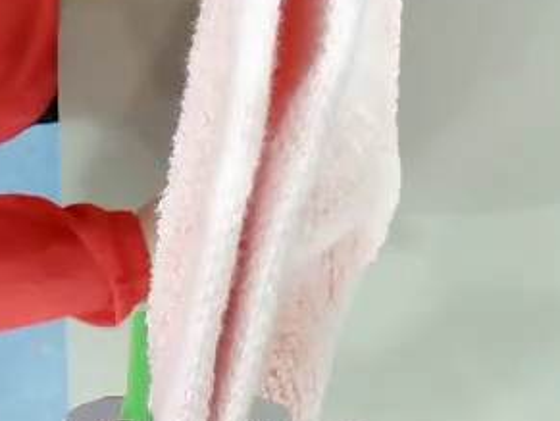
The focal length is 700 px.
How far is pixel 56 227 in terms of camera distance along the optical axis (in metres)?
0.469

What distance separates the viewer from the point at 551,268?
1.637 feet

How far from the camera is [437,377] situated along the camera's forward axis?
543 mm

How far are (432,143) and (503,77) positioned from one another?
0.231 ft

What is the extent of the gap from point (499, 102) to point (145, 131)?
27.6cm

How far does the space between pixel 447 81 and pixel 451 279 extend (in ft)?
0.485

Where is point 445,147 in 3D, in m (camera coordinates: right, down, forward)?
(0.121, -0.045, 0.498)

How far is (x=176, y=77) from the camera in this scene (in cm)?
53.4

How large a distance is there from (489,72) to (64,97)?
0.343 m

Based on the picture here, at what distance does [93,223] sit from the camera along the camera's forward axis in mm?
484

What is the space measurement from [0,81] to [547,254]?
18.01 inches

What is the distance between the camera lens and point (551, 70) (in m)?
0.464

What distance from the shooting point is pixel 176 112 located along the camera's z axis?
541 mm

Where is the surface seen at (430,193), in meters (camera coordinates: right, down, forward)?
(0.111, -0.012, 0.509)

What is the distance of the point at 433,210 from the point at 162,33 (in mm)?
248

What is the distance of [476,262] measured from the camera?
1.682ft

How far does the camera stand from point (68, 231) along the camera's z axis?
1.547 ft

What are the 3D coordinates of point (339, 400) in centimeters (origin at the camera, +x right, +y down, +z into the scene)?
(5.2, 15.9, 57.0)
